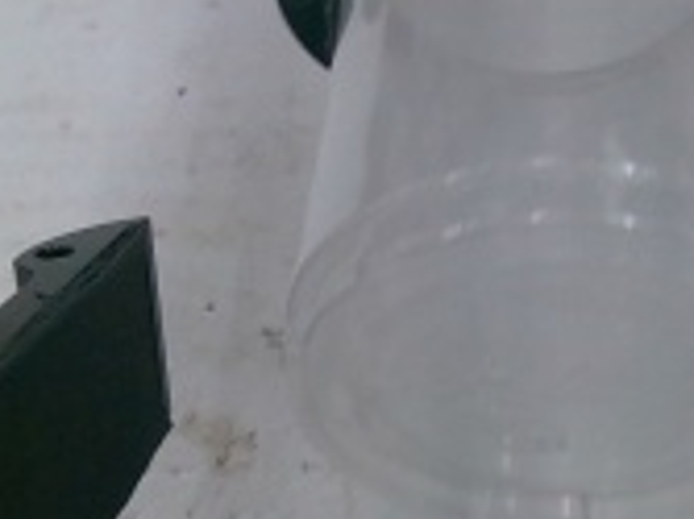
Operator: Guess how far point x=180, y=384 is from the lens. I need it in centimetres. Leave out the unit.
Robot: 24.8
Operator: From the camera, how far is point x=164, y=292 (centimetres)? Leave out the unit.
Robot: 25.8
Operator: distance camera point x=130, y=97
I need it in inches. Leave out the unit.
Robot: 11.0
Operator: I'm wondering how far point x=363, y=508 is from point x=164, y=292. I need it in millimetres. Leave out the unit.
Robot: 81
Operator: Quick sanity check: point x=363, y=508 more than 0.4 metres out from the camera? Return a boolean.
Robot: false
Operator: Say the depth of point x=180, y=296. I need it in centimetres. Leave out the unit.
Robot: 25.7
